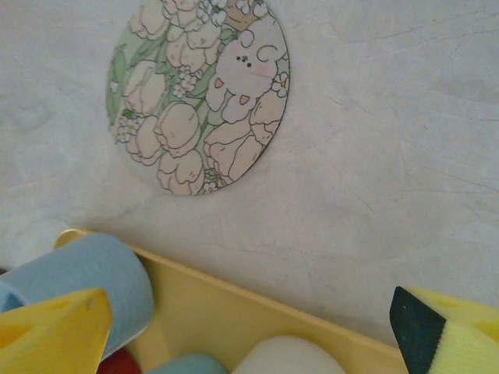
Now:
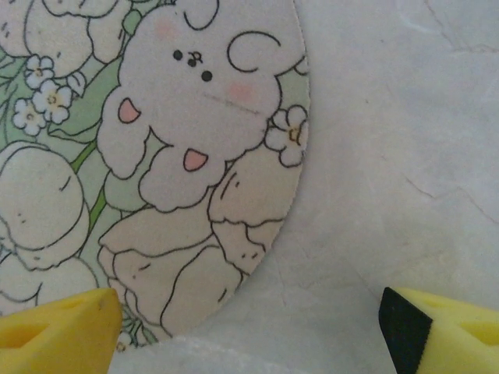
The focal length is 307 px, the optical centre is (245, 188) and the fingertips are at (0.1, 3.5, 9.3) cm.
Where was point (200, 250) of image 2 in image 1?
[245, 138]
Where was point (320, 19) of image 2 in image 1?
[292, 38]
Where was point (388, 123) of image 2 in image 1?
[321, 75]
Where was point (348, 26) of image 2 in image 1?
[303, 39]
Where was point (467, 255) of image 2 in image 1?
[357, 127]
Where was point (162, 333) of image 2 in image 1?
[229, 180]
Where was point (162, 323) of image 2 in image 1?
[229, 175]
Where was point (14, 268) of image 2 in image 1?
[167, 158]
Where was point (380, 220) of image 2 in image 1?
[319, 116]
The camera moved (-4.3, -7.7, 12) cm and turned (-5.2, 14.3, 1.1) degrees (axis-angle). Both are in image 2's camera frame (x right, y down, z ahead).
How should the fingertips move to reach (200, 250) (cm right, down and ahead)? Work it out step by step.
Match in image 1: (245, 138)
Lens distortion: small
With the camera's turn undone = (245, 138) rotated by (5.2, -14.3, -1.1) degrees = (165, 107)
Disparity in y = 107 - 250 = -143 px
Pixels from centre = 107 - 188 = -81 px
Depth = (focal length · move down - pixels from centre · move ahead) / disparity = (307 · (-7.7) - (-81) · 12) / (-143) = (-2363.9 - (-972)) / (-143) = -1391.9 / (-143) = 9.7 cm
Right of the camera = (x - centre x) · depth / focal length = (200 - 245) · 9.7 / 307 = -1.4 cm
Down from the camera = (y - centre y) · depth / focal length = (250 - 188) · 9.7 / 307 = 2.0 cm
From the fingertips = (right, down, depth) - fingertips = (-1.4, 2.0, 9.7) - (0.1, 3.5, 9.3) = (-1.5, -1.5, 0.4) cm
Would closing now pinch that exact spot? maybe
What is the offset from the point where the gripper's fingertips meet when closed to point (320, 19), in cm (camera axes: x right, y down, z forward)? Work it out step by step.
Match in image 1: (292, 38)
Lens distortion: small
With the camera's turn undone = (292, 38) rotated by (5.2, -14.3, -1.1) degrees = (212, 3)
Disparity in x = 212 - 320 = -108 px
Pixels from centre = 212 - 245 = -33 px
Depth = (focal length · move right - pixels from centre · move ahead) / disparity = (307 · (-4.3) - (-33) · 12) / (-108) = (-1320.1 - (-396)) / (-108) = -924.1 / (-108) = 8.6 cm
Right of the camera = (x - centre x) · depth / focal length = (320 - 245) · 8.6 / 307 = 2.1 cm
Down from the camera = (y - centre y) · depth / focal length = (19 - 188) · 8.6 / 307 = -4.7 cm
From the fingertips = (right, down, depth) - fingertips = (2.1, -4.7, 8.6) - (0.1, 3.5, 9.3) = (2.0, -8.2, -0.7) cm
Would closing now pinch that exact spot? no
